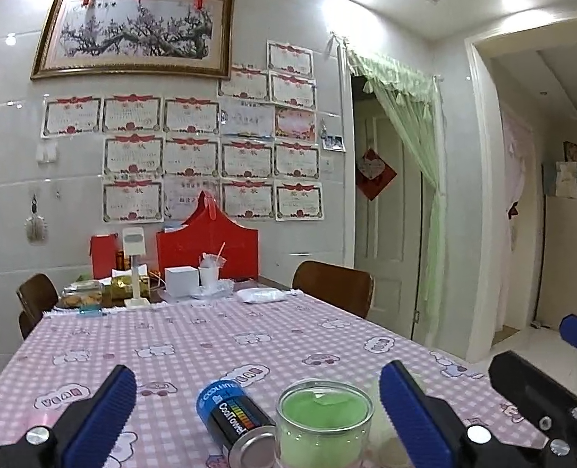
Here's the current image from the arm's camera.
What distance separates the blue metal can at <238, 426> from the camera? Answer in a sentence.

Measured from the camera, the blue metal can at <238, 426> is 26.8 centimetres away.

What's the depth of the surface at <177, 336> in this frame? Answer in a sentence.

Measured from the camera, the surface at <177, 336> is 65.2 centimetres away.

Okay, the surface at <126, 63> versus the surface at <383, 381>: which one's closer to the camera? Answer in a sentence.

Of the surface at <126, 63> and the surface at <383, 381>, the one in front from the camera's view is the surface at <383, 381>.

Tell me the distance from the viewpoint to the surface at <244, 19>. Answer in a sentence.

The camera is separated from the surface at <244, 19> by 147.6 centimetres.

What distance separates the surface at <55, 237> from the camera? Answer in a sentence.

From the lens, the surface at <55, 237> is about 113.3 centimetres away.

